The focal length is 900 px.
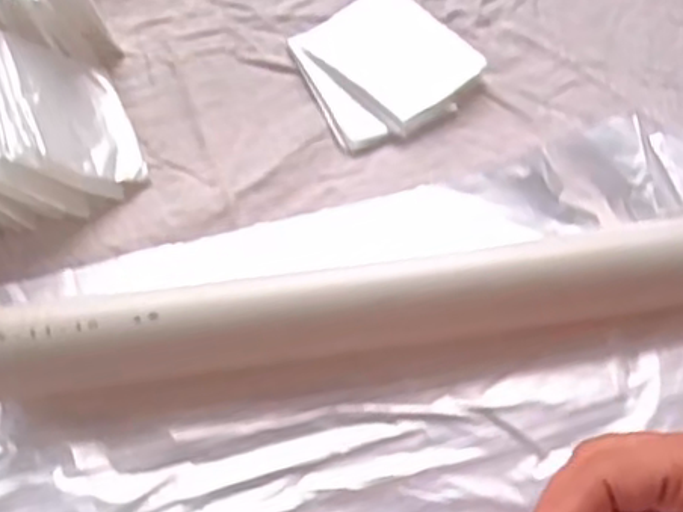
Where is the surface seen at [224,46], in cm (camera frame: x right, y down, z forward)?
(-6.6, -11.9, 51.4)

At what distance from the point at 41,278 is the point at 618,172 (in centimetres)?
27.5

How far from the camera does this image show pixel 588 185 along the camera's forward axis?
42.8 centimetres

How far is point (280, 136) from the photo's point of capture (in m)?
0.48

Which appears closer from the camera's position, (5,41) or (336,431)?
(336,431)

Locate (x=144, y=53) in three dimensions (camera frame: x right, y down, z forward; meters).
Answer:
(-0.110, -0.114, 0.513)

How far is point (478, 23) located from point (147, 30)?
19.0 cm

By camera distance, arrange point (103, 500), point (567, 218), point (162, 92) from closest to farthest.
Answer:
point (103, 500) < point (567, 218) < point (162, 92)

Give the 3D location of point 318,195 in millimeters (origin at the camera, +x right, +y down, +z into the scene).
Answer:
(-12, -30, 455)

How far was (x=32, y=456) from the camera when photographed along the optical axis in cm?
37.7

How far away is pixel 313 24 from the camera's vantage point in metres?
0.52

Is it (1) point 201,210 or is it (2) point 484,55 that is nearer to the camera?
(1) point 201,210

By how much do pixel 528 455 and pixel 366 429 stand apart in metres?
0.07

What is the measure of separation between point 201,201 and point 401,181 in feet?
0.33

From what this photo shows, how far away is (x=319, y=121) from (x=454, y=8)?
116 millimetres

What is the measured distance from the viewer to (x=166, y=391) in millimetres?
377

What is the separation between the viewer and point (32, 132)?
42.9 centimetres

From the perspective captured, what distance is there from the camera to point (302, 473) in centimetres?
36.9

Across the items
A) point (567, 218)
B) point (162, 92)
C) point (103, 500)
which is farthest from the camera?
point (162, 92)

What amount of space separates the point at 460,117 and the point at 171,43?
0.557 feet

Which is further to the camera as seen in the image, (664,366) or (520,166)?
(520,166)

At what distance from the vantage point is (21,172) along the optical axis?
1.390ft

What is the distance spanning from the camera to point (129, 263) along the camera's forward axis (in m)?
0.43
